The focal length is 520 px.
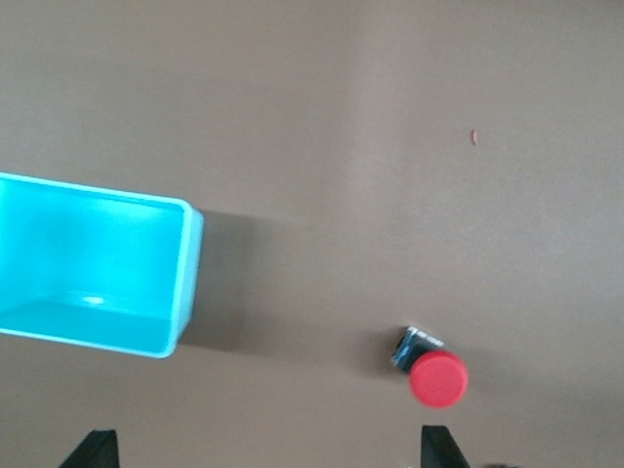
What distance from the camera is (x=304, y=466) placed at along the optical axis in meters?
0.42

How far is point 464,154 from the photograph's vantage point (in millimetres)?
405

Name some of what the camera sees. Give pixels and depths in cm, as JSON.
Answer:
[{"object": "cyan bin", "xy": [186, 279], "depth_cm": 36.0}, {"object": "red button", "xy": [437, 377], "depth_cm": 33.5}]

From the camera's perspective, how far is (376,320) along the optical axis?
1.348ft

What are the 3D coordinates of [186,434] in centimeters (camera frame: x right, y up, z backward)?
(-10.4, -16.5, -41.7)

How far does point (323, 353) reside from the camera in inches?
16.24

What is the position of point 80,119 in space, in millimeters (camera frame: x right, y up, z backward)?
(-185, 91, -407)

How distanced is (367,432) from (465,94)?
28.1 centimetres

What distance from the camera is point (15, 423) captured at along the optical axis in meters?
0.42

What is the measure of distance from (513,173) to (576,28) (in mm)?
121

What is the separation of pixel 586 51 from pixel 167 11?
0.33 meters

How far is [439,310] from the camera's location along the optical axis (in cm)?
41.0

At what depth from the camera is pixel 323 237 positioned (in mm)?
409

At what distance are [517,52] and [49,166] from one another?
1.247 ft

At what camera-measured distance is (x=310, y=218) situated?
0.41 meters
